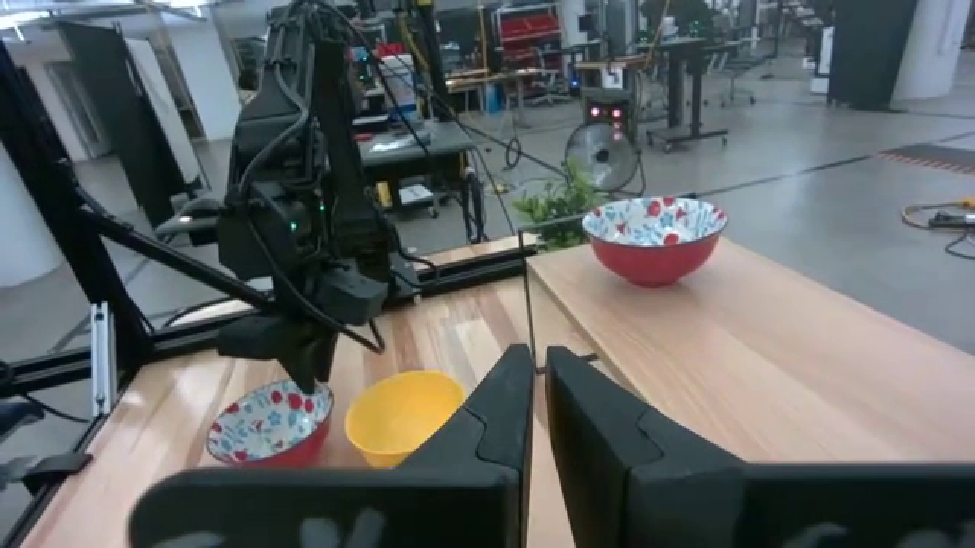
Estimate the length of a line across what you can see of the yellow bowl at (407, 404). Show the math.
Physical size ~ 11.0 cm
Edges: (357, 447), (444, 374)
Apparent size = sqrt((444 - 357)**2 + (447 - 374)**2) = 114 px
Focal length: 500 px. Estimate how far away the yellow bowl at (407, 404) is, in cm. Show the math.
Distance from the camera = focal length * physical size / apparent size = 500 * 11.0 / 114 = 48.2 cm
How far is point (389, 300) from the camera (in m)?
0.768
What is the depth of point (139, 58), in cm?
360.7
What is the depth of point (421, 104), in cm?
154.8
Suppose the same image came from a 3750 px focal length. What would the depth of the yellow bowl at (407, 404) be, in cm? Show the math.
Distance from the camera = focal length * physical size / apparent size = 3750 * 11.0 / 114 = 361.8 cm
